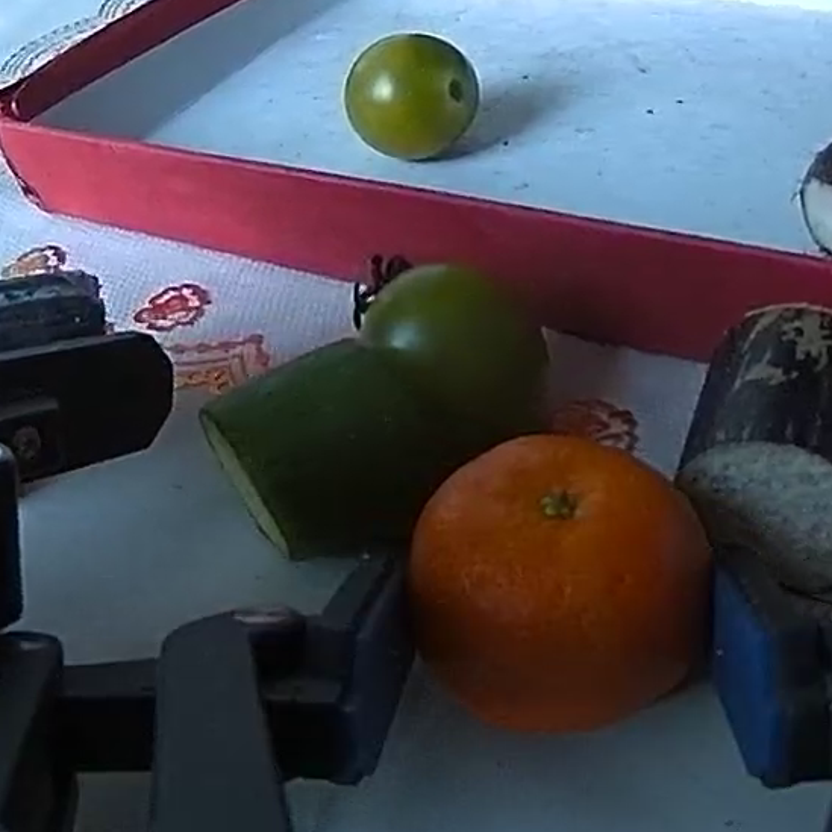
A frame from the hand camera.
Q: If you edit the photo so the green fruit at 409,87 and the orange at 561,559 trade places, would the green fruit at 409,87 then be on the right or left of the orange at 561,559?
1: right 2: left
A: 1
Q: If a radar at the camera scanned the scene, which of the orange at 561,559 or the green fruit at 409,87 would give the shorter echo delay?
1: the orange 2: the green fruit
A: 1
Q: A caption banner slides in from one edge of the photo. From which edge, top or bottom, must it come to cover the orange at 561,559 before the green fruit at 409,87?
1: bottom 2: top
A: 1
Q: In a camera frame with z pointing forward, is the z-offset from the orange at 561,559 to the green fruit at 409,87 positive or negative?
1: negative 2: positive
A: 2
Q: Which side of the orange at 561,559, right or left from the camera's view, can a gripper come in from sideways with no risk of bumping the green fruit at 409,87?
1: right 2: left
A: 1
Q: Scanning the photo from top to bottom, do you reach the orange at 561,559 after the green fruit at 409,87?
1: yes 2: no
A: 1
